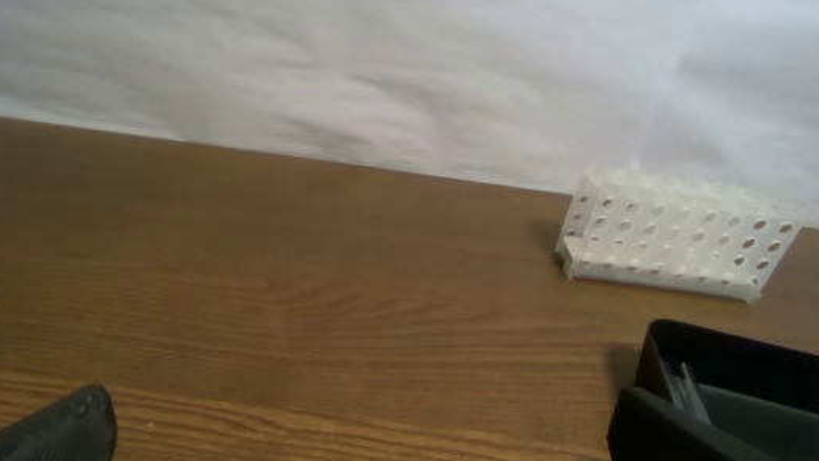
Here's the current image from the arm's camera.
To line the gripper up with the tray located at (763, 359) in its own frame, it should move 264 mm right and 159 mm down.
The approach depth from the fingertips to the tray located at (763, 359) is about 216 mm.
